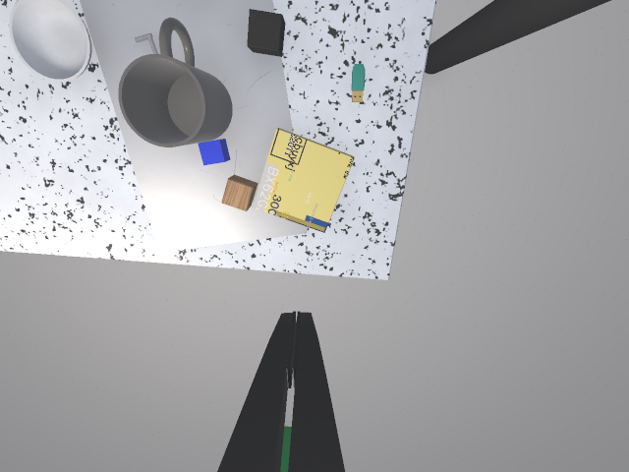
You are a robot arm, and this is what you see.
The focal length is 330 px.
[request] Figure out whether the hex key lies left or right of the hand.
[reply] left
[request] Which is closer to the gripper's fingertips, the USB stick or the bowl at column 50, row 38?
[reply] USB stick
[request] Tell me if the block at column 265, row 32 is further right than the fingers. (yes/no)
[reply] no
